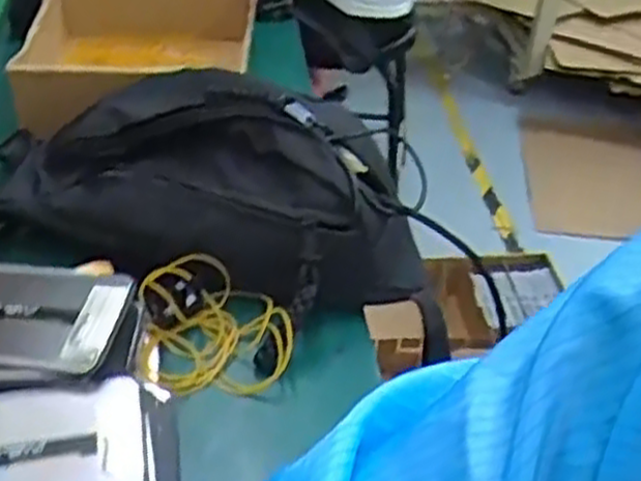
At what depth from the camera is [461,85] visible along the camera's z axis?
2.252 m

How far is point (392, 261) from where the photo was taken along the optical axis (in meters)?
0.547

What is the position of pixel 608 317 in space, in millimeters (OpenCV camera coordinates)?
(84, 23, 247)

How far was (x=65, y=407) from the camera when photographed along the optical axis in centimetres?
46.6

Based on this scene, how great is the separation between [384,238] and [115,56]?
0.359 metres

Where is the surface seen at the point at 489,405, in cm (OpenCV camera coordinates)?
(5.8, 5.6, 28.5)

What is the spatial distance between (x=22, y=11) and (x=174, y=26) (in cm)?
14.3

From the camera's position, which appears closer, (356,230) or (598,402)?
(598,402)

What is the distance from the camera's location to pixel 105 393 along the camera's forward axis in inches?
17.25

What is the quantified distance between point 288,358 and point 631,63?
1.809m

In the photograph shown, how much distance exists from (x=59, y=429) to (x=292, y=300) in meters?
0.157

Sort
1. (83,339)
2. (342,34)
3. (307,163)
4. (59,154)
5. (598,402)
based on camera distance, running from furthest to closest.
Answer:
(342,34), (59,154), (307,163), (83,339), (598,402)

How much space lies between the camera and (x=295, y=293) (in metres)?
0.517

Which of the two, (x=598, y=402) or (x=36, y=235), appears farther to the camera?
(x=36, y=235)

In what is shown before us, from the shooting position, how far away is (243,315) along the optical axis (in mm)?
558

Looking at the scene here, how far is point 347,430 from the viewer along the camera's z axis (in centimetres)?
32.2

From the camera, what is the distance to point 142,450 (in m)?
0.414

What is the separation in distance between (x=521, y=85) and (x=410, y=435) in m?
1.935

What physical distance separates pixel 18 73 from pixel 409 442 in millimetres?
466

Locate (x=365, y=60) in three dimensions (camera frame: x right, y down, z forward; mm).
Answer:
(50, -202, 935)

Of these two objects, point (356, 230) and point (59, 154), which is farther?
point (59, 154)

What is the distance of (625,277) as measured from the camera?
25.1cm

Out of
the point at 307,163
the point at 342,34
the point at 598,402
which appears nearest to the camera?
the point at 598,402
